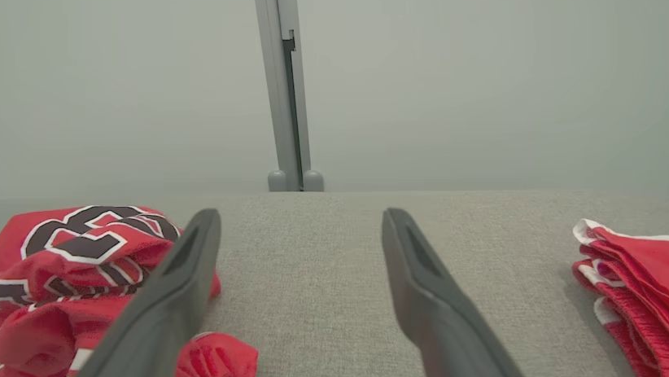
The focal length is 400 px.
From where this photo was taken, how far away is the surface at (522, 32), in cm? 65.2 centimeters.
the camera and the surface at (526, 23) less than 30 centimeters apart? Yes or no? No.
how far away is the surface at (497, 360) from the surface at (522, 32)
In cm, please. 69.4 centimeters.
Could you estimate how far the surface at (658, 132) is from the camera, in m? 0.711 meters.
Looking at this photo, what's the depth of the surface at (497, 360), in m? 0.070 meters.
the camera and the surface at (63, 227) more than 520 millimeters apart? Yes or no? No.
